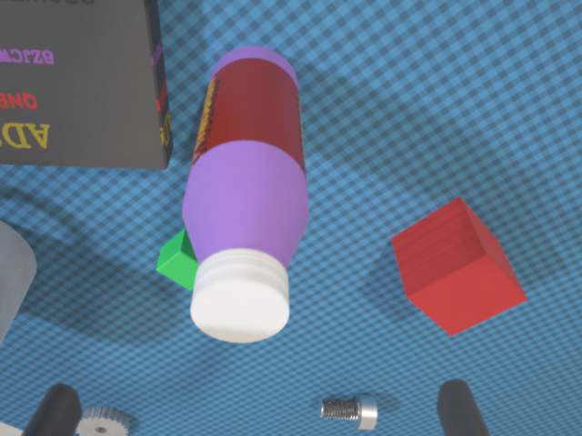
- closest to cam between the bolt at 353,410 and the block at 179,261?
= block
- closest to cam between the bottle at 246,196 and the spot at pixel 89,32?
= bottle at 246,196
- closest to cam between the spot at pixel 523,105 and the gear at 103,422?
= spot at pixel 523,105
- closest to cam between the spot at pixel 486,25 and the cube at 456,269?
= spot at pixel 486,25
